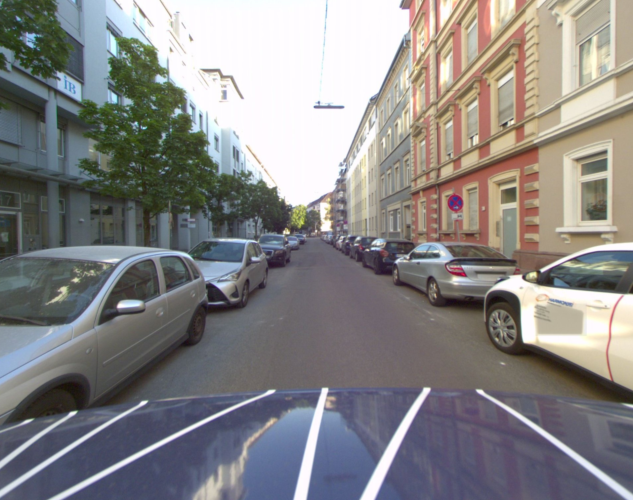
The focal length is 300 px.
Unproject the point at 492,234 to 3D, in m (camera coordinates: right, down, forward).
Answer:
(6.79, -0.61, 11.30)

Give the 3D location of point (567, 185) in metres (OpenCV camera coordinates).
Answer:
(6.74, -1.75, 7.77)

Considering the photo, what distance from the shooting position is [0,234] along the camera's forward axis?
39.0ft

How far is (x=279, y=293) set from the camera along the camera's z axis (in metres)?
9.00

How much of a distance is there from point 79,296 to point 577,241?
10165 mm

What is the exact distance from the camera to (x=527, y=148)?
29.2ft

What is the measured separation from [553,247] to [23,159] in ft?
56.9

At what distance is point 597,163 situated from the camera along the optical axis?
714cm

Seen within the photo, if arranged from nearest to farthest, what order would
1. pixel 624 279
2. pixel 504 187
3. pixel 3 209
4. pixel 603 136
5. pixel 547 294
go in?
pixel 624 279 < pixel 547 294 < pixel 603 136 < pixel 504 187 < pixel 3 209

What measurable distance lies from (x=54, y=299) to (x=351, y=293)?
6820mm

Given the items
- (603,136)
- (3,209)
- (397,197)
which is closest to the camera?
(603,136)

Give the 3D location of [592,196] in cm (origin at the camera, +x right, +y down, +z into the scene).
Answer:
(741, -142, 776)

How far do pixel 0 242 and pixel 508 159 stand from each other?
1896 centimetres

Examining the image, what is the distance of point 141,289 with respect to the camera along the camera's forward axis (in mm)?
3430

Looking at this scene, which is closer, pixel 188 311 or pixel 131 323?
pixel 131 323

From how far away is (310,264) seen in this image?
1727cm

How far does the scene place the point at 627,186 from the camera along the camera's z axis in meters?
6.25

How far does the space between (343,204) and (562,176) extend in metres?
63.0

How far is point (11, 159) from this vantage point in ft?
33.6

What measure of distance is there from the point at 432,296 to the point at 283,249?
9.92 metres

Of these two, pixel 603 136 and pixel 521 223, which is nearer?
pixel 603 136

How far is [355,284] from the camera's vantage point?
10.1 metres
